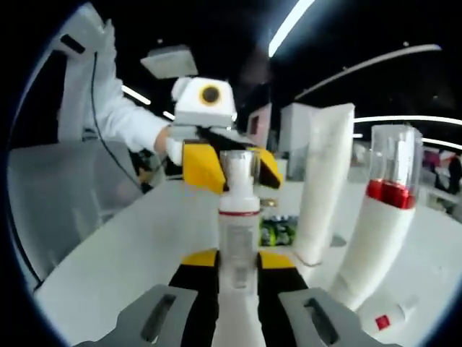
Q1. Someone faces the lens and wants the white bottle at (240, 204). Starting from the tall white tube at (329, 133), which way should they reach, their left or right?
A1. right

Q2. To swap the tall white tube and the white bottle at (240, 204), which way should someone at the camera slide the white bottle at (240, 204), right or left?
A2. right

